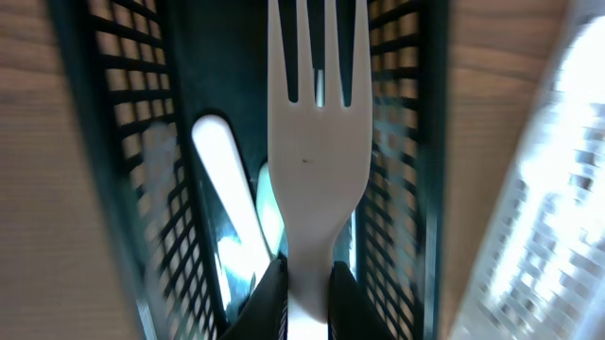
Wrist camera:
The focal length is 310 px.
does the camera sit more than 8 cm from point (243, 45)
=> yes
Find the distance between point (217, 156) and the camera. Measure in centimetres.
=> 17.5 cm or so.
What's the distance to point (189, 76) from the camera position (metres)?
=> Depth: 0.174 m.
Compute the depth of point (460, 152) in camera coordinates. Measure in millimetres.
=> It's about 215 mm away.
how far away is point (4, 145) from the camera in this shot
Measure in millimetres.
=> Maybe 173 mm.
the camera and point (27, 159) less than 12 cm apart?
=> no
